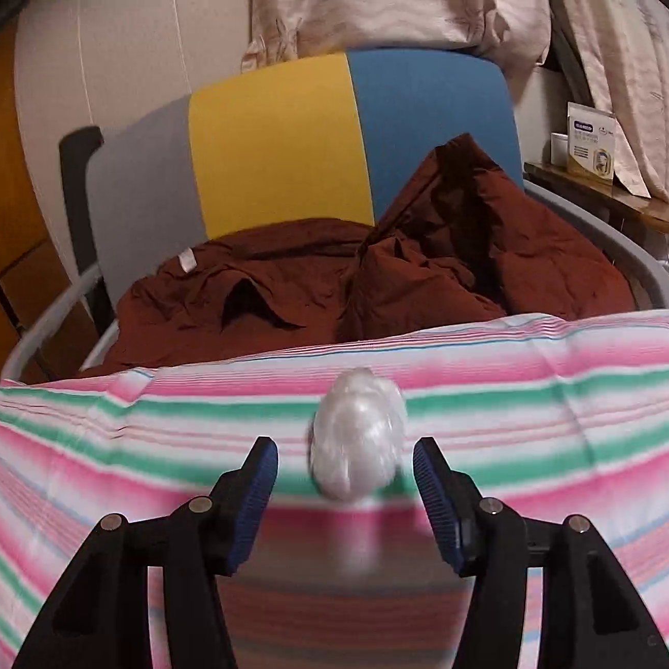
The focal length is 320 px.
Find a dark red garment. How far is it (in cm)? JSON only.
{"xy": [403, 278], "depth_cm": 31.4}
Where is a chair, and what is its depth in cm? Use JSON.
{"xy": [275, 144], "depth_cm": 54.0}
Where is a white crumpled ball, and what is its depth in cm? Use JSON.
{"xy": [357, 438], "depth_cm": 12.7}
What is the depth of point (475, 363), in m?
0.187
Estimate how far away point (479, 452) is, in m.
0.143
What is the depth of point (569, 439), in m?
0.136
